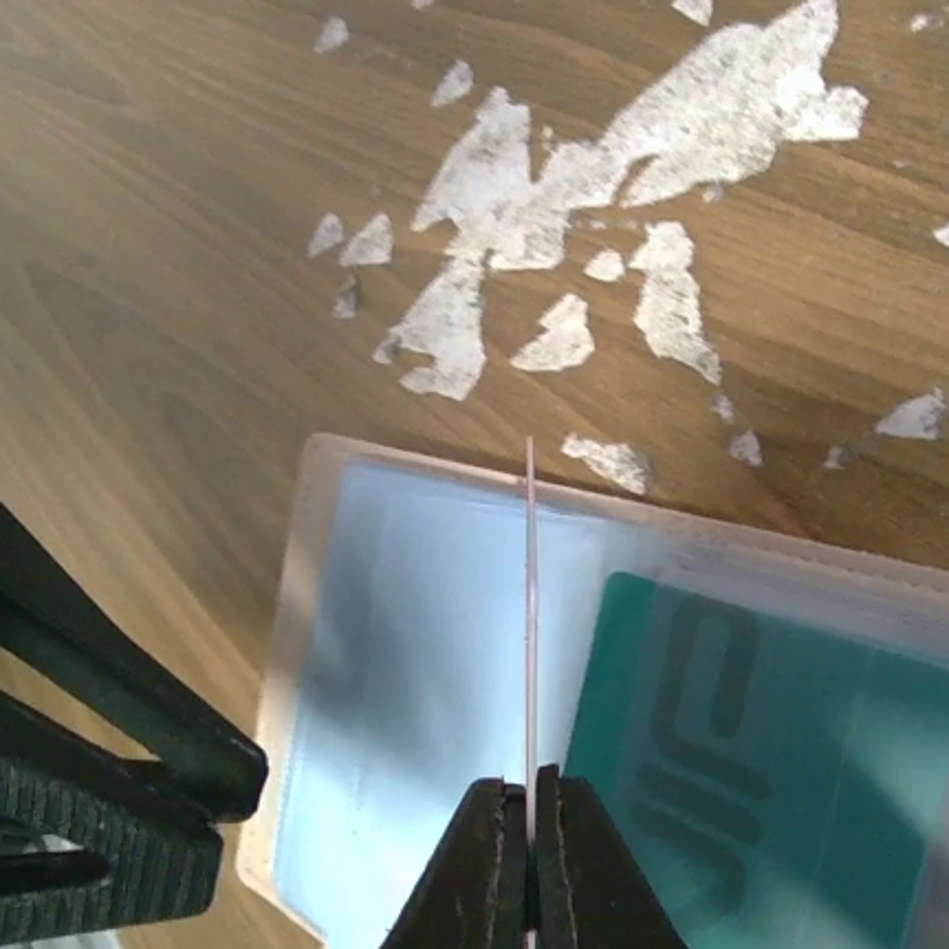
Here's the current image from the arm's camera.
Follow the gripper's pointing line: does it get within 20 millimeters of the teal credit card located at (767, 758)? Answer yes or no.
Answer:
No.
